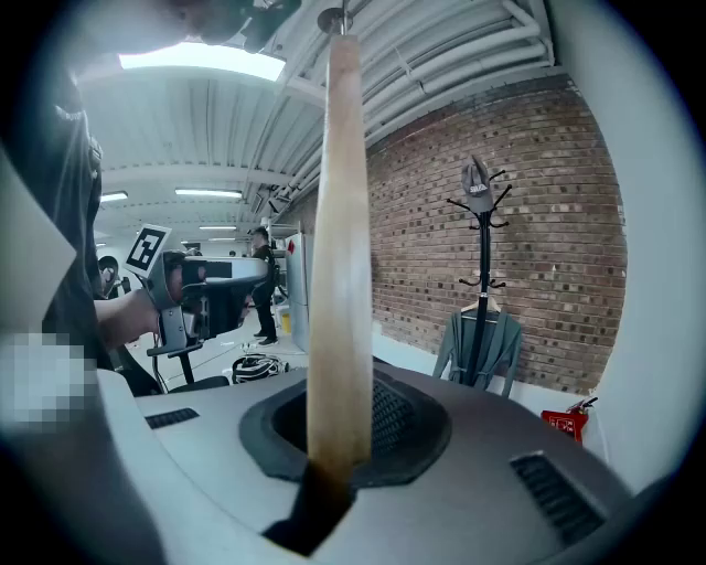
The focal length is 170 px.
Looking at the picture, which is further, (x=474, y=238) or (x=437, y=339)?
(x=437, y=339)

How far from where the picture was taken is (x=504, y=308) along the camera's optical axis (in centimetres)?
89.9

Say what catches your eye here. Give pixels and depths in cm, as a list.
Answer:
- black coat rack (483, 255): 77.5 cm
- grey garment (499, 340): 76.0 cm

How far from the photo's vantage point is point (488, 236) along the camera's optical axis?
74.7cm

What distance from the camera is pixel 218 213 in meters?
3.755

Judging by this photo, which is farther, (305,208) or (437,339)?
(305,208)

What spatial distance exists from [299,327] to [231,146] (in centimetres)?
281.0

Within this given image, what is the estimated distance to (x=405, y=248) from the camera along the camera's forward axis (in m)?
1.499

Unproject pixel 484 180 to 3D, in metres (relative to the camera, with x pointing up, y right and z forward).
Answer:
(0.470, 0.623, 0.596)

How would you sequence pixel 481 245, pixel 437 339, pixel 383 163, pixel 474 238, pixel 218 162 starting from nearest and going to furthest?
pixel 481 245
pixel 474 238
pixel 437 339
pixel 383 163
pixel 218 162

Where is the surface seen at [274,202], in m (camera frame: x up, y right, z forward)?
(1.710, -1.720, 3.295)

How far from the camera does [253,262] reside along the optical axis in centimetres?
18.7

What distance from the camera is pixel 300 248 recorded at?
6.132 feet

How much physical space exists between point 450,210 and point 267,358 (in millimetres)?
2034

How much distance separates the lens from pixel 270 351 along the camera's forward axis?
2033 mm

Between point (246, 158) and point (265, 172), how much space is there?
46.0 centimetres

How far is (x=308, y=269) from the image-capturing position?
1.928 meters

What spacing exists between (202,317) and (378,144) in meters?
2.168
